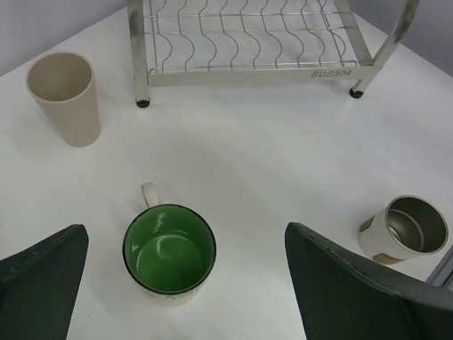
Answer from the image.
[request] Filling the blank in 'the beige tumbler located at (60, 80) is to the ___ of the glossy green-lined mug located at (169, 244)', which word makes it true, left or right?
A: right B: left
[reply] B
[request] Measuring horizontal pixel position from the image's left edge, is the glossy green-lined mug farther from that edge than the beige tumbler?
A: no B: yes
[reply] B
